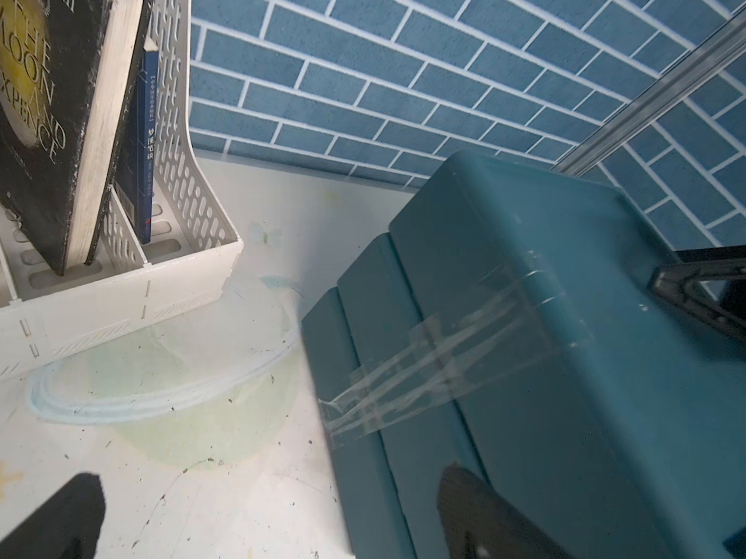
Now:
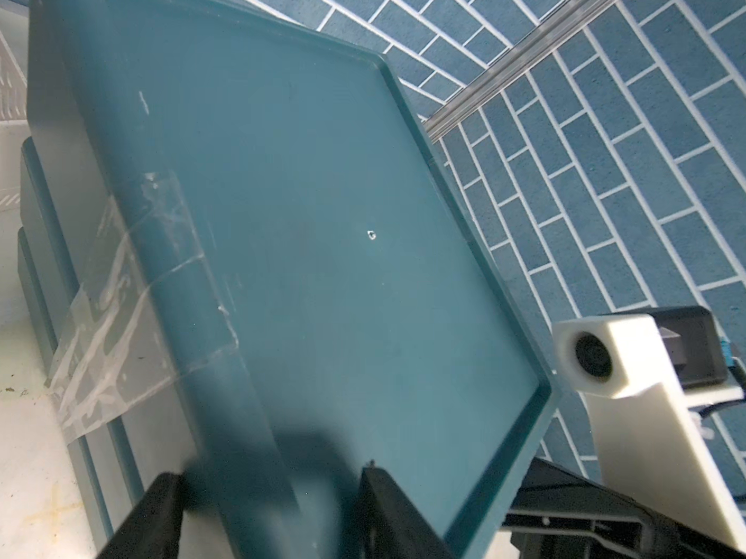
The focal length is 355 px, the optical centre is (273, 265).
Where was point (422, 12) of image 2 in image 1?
[526, 91]
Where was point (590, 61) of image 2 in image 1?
[736, 103]
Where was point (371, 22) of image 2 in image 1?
[475, 108]
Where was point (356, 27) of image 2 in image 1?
[460, 114]
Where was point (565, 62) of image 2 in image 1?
[702, 108]
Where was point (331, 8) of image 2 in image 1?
[436, 104]
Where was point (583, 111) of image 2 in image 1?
[739, 154]
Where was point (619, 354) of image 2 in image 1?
out of view
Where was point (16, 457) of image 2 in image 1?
[220, 522]
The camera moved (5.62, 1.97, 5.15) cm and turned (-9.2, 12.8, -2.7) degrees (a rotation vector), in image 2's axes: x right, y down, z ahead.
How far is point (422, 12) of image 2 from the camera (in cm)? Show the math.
Match in image 1: (526, 91)
Lens distortion: small, but non-square pixels can throw off triangulation
Depth ≈ 50.1 cm
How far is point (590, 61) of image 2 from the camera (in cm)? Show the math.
Match in image 1: (736, 103)
Lens distortion: small, but non-square pixels can throw off triangulation
Depth ≈ 55.2 cm
